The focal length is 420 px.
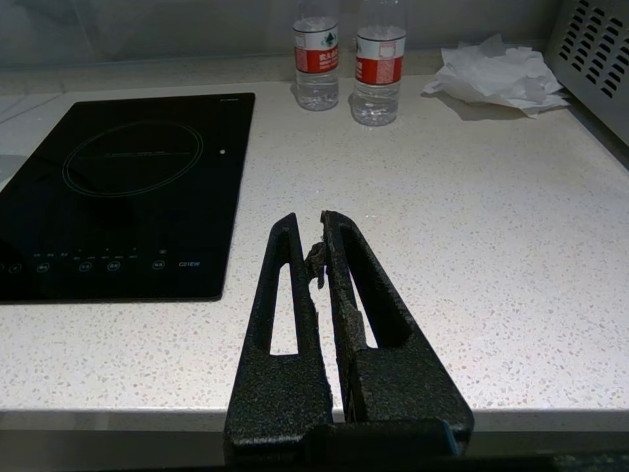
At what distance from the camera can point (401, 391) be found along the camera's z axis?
7.7 centimetres

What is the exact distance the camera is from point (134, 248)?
1.406ft

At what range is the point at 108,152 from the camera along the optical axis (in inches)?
22.31

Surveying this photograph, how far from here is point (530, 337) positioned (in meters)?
0.356

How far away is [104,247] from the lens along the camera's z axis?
0.431 meters

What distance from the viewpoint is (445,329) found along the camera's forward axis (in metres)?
0.361

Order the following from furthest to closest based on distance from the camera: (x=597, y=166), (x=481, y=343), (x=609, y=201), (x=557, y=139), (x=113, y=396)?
1. (x=557, y=139)
2. (x=597, y=166)
3. (x=609, y=201)
4. (x=481, y=343)
5. (x=113, y=396)

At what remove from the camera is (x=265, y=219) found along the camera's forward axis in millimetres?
464

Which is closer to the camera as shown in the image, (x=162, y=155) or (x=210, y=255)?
(x=210, y=255)

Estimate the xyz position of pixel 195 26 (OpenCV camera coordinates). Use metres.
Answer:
(-0.197, -0.346, 0.684)

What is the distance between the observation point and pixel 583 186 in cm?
49.8

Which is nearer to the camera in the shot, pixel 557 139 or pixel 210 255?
pixel 210 255

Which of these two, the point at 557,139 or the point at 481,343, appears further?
the point at 557,139

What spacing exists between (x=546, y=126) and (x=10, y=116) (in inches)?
32.40

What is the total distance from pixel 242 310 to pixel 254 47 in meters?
0.512

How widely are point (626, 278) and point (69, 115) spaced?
0.758m

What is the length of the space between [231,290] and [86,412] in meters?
0.154

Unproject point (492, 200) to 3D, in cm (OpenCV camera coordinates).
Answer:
(19.6, -3.9, 48.1)

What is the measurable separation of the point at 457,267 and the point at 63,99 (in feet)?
2.263

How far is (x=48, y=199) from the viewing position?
49.1 cm

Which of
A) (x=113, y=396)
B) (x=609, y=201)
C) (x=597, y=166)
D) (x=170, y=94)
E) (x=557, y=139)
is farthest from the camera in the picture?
(x=170, y=94)

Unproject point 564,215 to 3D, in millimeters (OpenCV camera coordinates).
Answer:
(264, -22, 463)

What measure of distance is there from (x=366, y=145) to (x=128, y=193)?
312 millimetres
